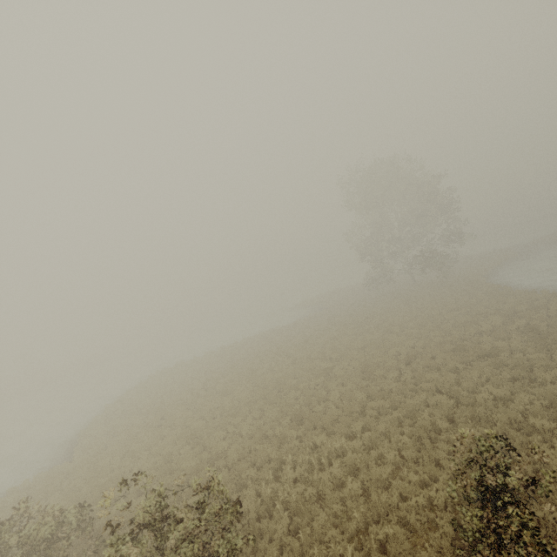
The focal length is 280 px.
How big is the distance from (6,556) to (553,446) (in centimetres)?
1733

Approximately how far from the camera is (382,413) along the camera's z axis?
42.9 ft

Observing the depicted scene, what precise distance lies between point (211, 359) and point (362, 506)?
84.9ft

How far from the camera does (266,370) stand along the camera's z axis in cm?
2284

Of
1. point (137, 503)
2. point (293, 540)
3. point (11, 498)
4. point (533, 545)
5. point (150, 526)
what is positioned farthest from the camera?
point (11, 498)

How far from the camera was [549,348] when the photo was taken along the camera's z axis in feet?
45.5

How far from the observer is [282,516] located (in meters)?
9.01

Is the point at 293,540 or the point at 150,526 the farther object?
the point at 293,540

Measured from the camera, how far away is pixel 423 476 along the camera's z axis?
8.88 m

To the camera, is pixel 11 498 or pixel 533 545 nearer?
pixel 533 545

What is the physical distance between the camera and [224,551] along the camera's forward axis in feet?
19.4

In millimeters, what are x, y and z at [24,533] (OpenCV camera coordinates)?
(-7295, 7320, 8008)

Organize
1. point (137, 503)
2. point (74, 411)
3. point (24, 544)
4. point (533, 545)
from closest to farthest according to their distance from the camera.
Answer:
point (533, 545) < point (24, 544) < point (137, 503) < point (74, 411)

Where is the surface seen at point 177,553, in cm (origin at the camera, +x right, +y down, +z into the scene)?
(-210, 568, 576)

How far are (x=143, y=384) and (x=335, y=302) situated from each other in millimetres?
28182

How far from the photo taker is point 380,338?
22.2m

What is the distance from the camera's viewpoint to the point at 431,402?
12.1 m

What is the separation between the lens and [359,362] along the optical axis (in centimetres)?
1878

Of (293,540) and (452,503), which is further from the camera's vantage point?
(293,540)
